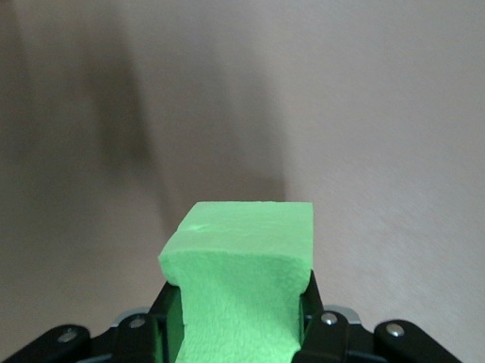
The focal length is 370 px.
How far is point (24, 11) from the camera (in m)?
0.238
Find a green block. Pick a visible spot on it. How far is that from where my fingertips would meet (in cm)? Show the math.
Where the fingertips would meet: at (243, 287), depth ~ 16.4 cm
Green block: at (238, 257), depth ~ 13.4 cm
Forward = object depth - fingertip depth = 13.4 - 16.4 = -3.0 cm
Right of the fingertips ~ 0.0 cm
Down from the fingertips ~ -2.2 cm
Distance = sqrt(forward**2 + right**2 + down**2) = sqrt((-3.0)**2 + 0.0**2 + (-2.2)**2) = 3.7 cm
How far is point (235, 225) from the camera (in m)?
0.156
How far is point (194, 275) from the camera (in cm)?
13.6
